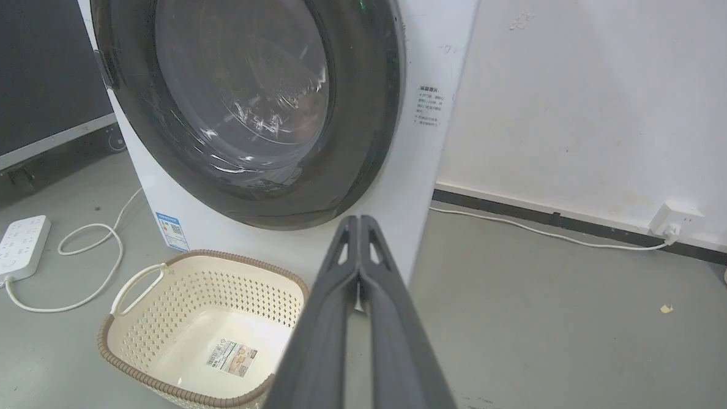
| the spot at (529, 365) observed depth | 598 mm |
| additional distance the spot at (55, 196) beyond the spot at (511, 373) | 349 mm |
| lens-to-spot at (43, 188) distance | 966 mm |
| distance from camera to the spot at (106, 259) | 725 mm |
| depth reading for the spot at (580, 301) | 738 mm |
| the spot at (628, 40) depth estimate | 686 mm |
